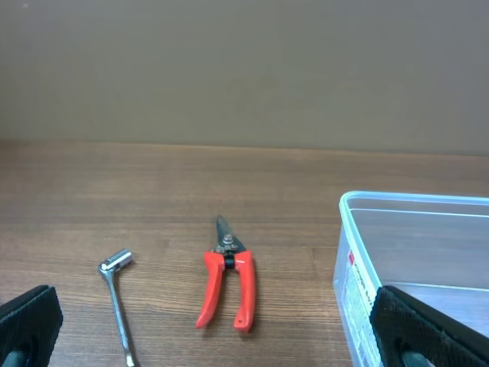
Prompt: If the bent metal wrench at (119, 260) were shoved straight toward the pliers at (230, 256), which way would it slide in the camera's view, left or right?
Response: right

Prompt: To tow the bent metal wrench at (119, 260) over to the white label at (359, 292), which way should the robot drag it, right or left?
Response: right

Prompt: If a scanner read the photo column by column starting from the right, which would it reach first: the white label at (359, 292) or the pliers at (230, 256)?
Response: the white label

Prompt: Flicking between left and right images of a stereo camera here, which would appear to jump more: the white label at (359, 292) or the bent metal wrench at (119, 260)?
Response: the white label

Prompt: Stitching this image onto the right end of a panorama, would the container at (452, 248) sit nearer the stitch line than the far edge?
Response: no

